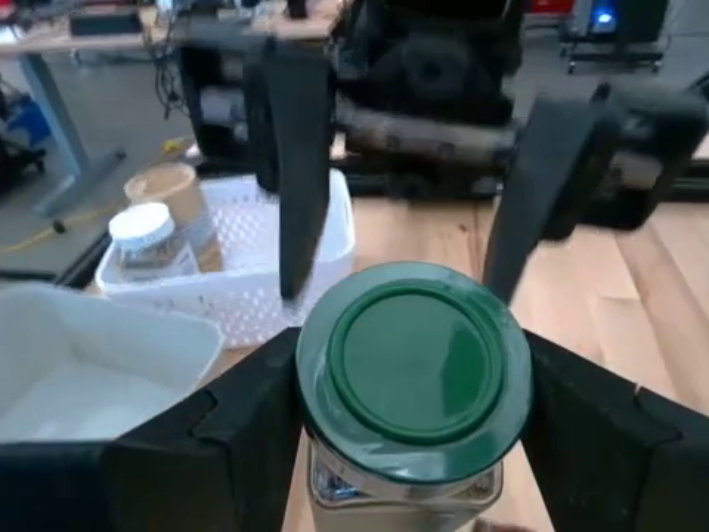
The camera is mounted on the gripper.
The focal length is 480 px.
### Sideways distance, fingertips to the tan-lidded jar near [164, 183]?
17.6 centimetres to the left

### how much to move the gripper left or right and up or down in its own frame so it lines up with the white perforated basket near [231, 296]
10.1 centimetres to the left, 7.2 centimetres down

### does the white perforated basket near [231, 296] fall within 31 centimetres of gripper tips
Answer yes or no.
yes

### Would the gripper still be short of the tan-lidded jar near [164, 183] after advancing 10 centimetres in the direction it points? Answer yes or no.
yes

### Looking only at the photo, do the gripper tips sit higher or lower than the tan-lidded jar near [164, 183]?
lower

